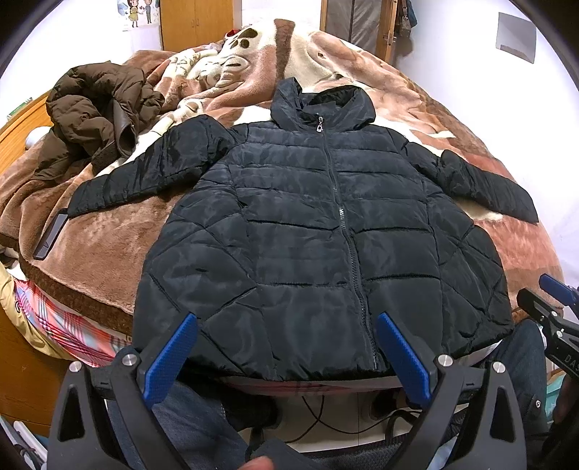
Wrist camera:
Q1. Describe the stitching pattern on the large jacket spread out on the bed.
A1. Quilted, puffy panels.

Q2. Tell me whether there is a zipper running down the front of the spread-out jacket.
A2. Yes, there is.

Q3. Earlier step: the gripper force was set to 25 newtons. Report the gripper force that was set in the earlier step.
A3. The gripper force was set to 25 newtons.

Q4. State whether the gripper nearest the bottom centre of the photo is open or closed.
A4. The gripper is open.

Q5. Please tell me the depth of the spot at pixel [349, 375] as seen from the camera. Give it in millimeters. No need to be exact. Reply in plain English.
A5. About 172 millimetres.

